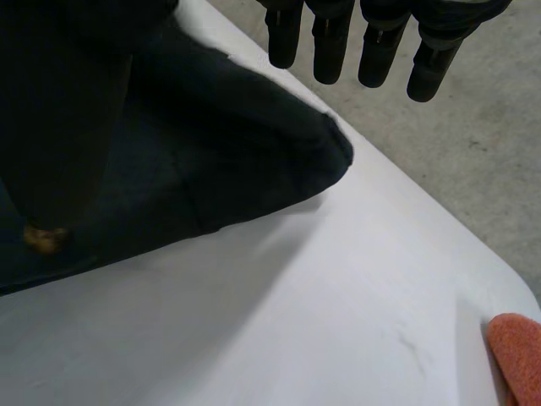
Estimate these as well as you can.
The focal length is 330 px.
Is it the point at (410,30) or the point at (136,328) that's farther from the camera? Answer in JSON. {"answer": "point at (410,30)"}
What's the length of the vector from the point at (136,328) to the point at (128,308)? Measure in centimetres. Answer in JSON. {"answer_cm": 1.1}
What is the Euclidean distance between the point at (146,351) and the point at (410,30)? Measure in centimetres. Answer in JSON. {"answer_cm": 56.5}
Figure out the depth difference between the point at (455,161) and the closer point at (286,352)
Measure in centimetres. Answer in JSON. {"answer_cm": 36.1}
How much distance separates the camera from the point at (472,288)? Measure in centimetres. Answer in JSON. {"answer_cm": 40.4}
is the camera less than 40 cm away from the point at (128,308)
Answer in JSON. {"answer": true}
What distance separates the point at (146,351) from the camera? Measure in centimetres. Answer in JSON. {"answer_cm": 15.4}
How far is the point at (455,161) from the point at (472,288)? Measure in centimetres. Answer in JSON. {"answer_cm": 23.8}
